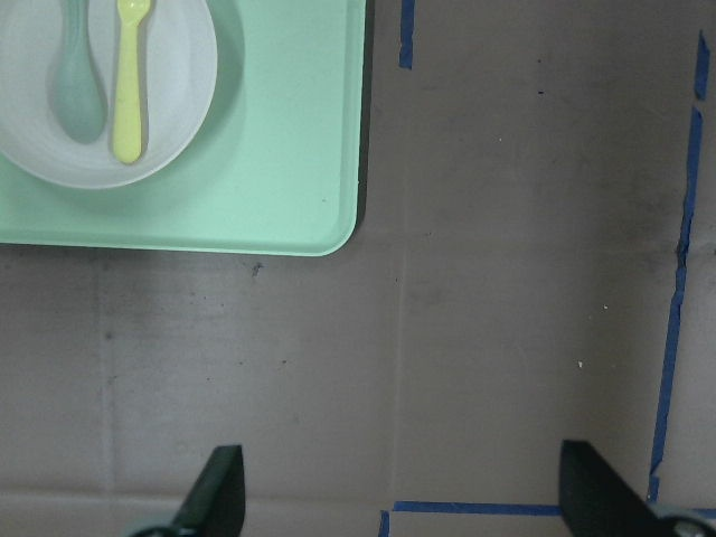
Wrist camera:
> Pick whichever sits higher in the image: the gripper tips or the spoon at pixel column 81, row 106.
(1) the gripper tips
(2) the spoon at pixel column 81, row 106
(2)
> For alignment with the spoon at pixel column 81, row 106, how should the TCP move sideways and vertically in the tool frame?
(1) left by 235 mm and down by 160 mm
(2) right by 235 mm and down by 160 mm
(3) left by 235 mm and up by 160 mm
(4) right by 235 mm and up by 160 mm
(3)
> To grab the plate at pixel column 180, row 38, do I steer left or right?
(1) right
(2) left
(2)
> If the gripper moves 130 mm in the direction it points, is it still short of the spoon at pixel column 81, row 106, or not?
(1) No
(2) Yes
(2)
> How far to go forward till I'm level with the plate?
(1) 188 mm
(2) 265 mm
(2)
